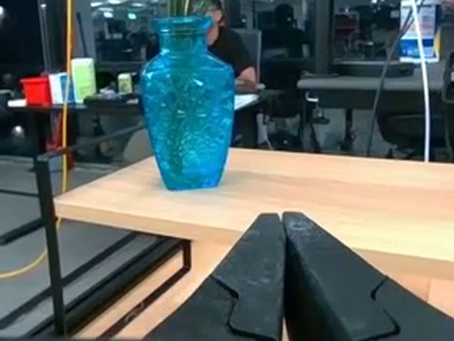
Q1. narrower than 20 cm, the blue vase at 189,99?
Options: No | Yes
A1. Yes

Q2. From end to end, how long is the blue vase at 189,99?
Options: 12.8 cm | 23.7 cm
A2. 12.8 cm

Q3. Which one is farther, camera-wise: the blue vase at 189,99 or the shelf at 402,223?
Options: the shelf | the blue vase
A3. the blue vase

